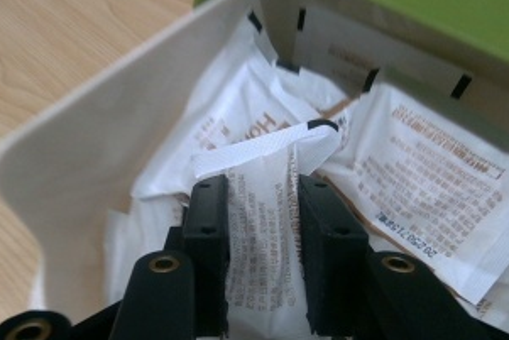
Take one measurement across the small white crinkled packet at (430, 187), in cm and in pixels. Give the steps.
Real size ≈ 4.7 cm
Edge pixels: (391, 239), (483, 120)
Size in the image = √((483 − 391)² + (239 − 120)²) = 150 px
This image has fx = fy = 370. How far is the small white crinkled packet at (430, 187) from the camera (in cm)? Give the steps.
Distance = focal length × real size / size in the image = 370 × 4.7 / 150 = 11.6 cm
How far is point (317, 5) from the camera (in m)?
0.142
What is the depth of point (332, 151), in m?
0.103
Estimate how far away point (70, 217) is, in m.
0.115
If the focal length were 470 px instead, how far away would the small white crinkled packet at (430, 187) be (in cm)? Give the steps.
Distance = focal length × real size / size in the image = 470 × 4.7 / 150 = 14.7 cm
